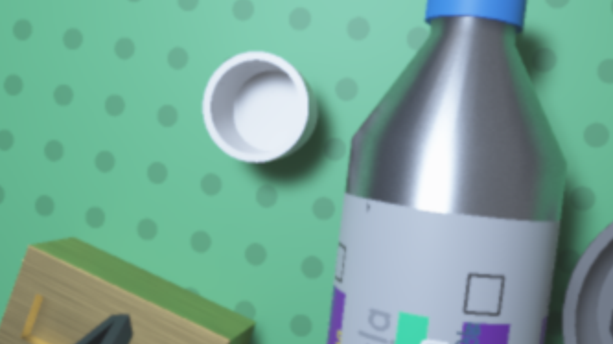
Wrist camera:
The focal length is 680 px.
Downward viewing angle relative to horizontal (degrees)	75
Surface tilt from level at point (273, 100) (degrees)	0
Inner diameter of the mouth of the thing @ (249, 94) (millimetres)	32
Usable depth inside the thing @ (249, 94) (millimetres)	18
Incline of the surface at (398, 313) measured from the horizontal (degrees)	16
